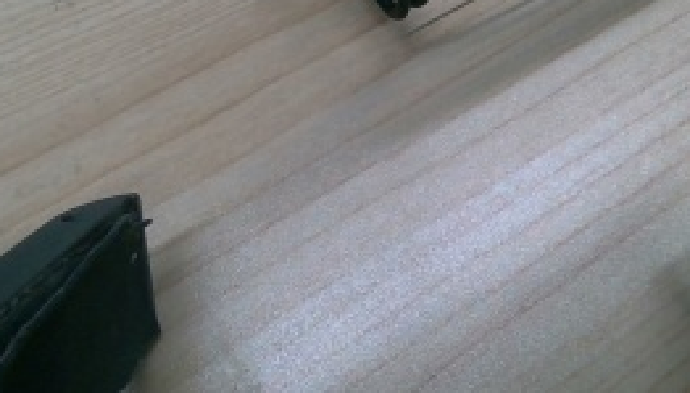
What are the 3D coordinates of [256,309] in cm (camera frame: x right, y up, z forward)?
(-1.5, -1.9, 9.7)

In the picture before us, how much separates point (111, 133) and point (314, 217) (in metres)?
0.044

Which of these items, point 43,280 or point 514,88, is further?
point 514,88

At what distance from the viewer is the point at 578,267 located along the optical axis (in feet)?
0.322

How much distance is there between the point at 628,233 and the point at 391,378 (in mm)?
49

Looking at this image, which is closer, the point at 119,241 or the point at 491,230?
the point at 119,241

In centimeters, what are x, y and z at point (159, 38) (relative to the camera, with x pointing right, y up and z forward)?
(-3.9, 3.3, 12.1)

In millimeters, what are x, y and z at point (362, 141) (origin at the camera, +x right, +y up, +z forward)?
(3, 11, 109)

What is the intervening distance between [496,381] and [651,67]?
0.235 feet

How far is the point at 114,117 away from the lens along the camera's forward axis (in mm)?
113

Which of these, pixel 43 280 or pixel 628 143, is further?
pixel 628 143

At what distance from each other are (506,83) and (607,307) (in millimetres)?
47

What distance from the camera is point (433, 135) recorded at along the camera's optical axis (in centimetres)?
10.9

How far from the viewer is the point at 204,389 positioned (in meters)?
0.093

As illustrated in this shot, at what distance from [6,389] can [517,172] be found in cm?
8.5

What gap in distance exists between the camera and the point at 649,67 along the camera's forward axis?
0.114m

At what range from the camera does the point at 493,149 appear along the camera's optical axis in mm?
108

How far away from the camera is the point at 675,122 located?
108mm

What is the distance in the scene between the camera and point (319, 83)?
11.5cm

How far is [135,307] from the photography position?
0.264 ft

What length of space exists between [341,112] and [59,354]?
0.066 m
